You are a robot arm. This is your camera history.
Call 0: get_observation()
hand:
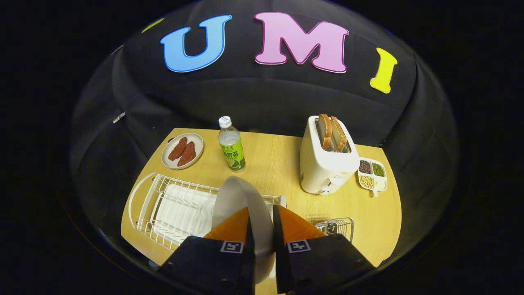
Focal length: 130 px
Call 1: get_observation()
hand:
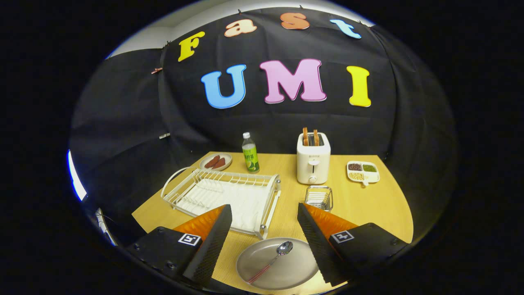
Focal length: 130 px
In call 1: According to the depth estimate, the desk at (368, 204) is 32.0 cm from the camera.
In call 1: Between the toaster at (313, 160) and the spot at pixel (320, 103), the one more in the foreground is the toaster at (313, 160).
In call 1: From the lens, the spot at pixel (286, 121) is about 74.0 cm away.
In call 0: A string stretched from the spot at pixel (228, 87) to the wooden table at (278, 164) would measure 38.7 cm.
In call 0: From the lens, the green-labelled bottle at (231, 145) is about 32.4 cm away.
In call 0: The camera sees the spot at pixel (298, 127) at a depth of 60.1 cm.
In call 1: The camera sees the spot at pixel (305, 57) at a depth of 52.8 cm.
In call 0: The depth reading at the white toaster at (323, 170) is 27.0 cm.
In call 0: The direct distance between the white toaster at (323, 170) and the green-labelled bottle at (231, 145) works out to 22.7 cm.
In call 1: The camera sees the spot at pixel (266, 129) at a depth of 78.8 cm.
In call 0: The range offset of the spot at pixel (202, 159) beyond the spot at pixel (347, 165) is 20.6 cm.
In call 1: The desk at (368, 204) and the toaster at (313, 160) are 27.5 cm apart.
